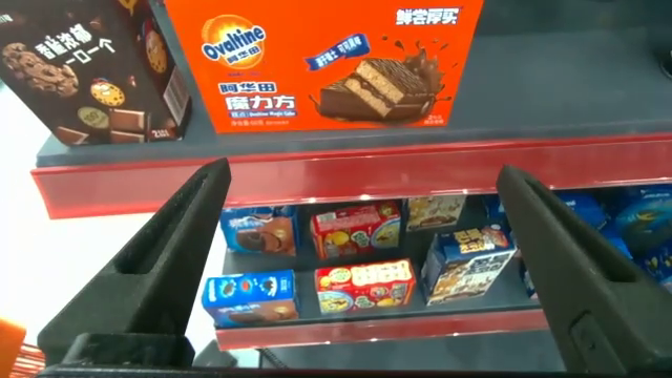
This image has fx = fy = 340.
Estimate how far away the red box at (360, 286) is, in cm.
52.2
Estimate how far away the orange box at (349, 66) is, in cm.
21.2
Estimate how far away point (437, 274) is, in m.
0.511
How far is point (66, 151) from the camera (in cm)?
24.9
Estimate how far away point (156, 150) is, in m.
0.251
